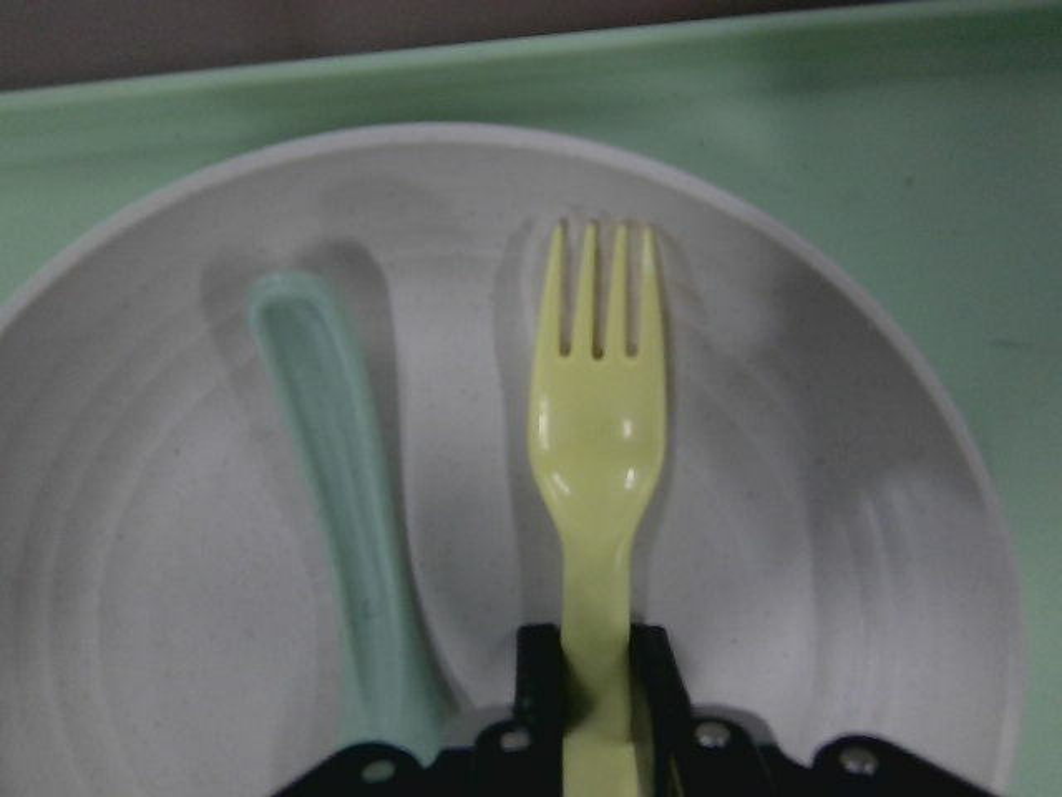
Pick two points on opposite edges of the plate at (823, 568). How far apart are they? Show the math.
Actual size ≈ 10.7 cm
Edge pixels: (504, 129), (510, 692)
Size in the image = √((510 − 504)² + (692 − 129)²) = 563 px
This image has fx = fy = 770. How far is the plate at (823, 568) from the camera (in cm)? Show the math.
Depth = focal length × actual size ÷ size in the image = 770 × 10.7 ÷ 563 = 14.6 cm
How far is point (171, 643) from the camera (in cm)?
14.9
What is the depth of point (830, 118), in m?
0.145
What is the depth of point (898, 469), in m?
0.149
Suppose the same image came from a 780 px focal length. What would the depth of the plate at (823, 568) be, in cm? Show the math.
Depth = focal length × actual size ÷ size in the image = 780 × 10.7 ÷ 563 = 14.8 cm
